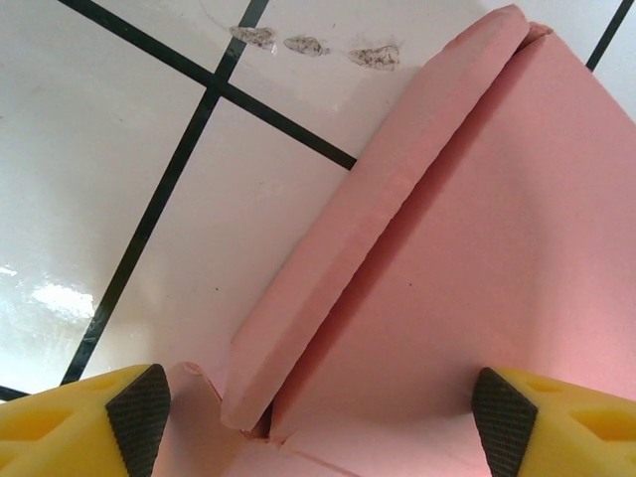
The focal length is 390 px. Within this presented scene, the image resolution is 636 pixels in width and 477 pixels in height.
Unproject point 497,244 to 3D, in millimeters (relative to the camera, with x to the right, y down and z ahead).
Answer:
(43, 1, 92)

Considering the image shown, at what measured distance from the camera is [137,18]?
9.5 centimetres

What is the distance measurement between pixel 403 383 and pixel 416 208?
0.039 meters

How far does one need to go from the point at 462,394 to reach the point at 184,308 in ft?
0.254

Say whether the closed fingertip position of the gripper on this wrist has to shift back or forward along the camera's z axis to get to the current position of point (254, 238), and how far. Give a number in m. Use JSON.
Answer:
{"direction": "forward", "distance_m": 0.020}

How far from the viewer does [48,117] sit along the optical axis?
0.095 meters

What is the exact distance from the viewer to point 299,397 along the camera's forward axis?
82 millimetres

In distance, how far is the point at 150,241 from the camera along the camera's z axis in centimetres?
10.6

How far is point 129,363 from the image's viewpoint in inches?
4.40

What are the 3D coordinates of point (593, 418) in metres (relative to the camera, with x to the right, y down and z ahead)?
(0.050, 0.032, 0.070)

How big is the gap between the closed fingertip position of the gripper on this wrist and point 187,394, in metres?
0.044

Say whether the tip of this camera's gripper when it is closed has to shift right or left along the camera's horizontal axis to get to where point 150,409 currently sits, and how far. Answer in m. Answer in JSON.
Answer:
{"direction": "left", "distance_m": 0.038}

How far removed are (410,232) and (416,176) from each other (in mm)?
12

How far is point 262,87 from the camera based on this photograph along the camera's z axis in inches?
4.15

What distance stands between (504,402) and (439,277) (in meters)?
0.029

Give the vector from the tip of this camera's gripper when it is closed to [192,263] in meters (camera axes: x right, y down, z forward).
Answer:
(-0.036, -0.028, 0.017)

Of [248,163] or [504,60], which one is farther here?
[248,163]

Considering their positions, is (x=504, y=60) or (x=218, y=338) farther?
(x=218, y=338)

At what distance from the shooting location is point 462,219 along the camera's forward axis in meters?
0.088

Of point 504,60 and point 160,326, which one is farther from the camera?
point 160,326

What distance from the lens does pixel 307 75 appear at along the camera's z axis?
107 mm

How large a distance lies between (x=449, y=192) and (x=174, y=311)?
0.080m

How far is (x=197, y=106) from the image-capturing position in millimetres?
102

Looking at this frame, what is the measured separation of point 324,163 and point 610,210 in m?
0.075

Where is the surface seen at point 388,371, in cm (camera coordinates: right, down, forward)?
(1.6, 2.9, 8.7)
